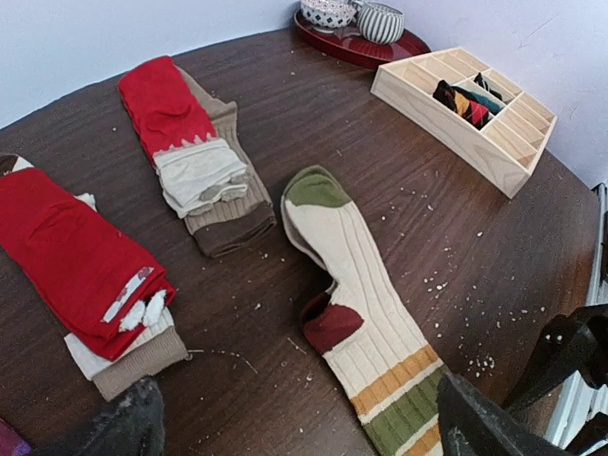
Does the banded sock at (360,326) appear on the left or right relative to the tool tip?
right
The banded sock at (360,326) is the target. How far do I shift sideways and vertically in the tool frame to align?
47 millimeters to the right; 93 millimeters down
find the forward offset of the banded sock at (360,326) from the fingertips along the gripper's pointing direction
136 millimeters
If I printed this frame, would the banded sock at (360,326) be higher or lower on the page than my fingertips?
higher
